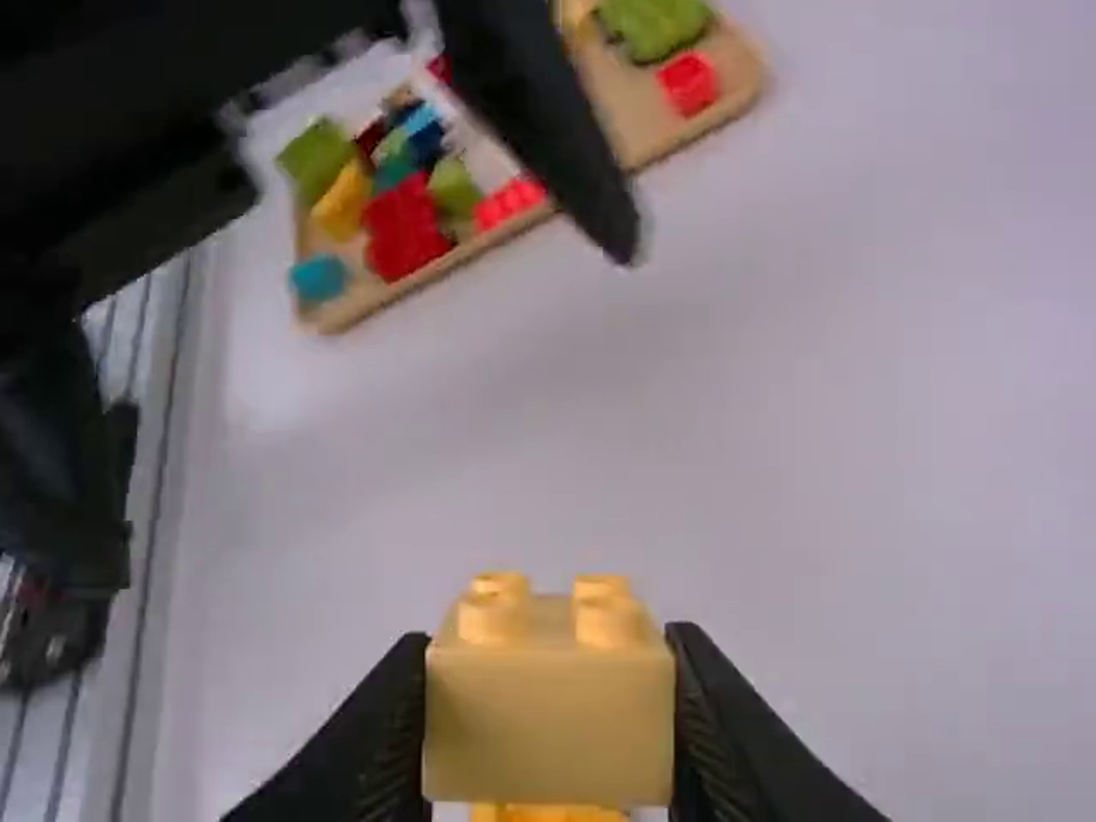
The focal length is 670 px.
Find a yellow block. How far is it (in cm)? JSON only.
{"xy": [336, 213], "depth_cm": 53.0}
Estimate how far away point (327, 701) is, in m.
0.35
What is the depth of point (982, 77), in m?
0.38
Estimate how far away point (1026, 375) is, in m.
0.29
